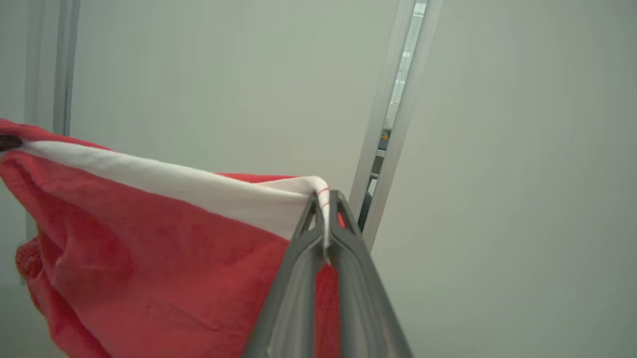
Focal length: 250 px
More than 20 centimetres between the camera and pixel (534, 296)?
yes
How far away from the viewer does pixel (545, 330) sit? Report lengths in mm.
450
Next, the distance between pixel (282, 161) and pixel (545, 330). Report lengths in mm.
603
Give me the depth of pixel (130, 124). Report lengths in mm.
558
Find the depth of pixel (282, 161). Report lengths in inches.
18.7
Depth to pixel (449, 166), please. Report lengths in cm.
42.2
